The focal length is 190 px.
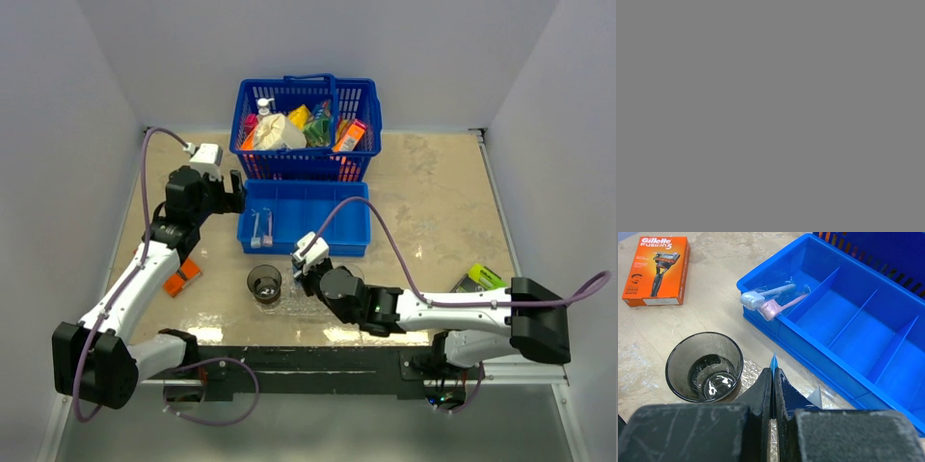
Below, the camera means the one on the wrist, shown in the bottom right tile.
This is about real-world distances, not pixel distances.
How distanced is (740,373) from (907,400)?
0.960ft

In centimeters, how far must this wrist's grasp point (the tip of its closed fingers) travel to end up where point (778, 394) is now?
5.6

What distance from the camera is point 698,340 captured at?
22.3cm

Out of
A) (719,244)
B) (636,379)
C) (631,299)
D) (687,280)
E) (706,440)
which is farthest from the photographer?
(719,244)

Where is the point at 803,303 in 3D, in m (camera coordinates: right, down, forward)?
(0.049, -0.081, 0.330)

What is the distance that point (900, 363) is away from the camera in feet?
1.129

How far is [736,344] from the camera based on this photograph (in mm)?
216

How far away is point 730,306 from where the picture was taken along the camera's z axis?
37.9 centimetres

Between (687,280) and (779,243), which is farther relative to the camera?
(779,243)

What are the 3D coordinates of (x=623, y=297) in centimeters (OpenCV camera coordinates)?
(-27.7, -9.6, 34.0)

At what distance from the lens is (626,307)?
360 mm

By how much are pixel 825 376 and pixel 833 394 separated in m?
0.036

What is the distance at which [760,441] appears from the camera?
0.186 feet

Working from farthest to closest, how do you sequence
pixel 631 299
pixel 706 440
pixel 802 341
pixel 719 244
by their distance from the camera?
pixel 719 244 > pixel 631 299 > pixel 802 341 > pixel 706 440

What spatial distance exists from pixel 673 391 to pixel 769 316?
0.457 feet

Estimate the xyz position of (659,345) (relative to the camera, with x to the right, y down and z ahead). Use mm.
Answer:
(-205, -8, 331)

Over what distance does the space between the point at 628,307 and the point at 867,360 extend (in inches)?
18.28

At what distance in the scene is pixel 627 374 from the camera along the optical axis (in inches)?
11.98

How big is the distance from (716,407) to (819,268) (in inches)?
16.40

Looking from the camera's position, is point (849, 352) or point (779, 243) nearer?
point (849, 352)

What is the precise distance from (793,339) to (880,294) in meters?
0.192

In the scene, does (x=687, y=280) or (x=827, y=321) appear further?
(x=687, y=280)

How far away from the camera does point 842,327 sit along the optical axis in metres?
0.370

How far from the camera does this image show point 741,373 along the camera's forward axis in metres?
0.198

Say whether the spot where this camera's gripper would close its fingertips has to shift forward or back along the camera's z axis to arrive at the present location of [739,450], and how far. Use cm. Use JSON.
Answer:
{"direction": "back", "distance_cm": 11.6}

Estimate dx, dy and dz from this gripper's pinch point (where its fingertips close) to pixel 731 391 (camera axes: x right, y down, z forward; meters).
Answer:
(-0.045, 0.025, 0.048)

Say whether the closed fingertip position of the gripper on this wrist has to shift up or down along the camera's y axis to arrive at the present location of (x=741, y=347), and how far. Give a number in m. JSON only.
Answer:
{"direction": "up", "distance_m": 0.022}
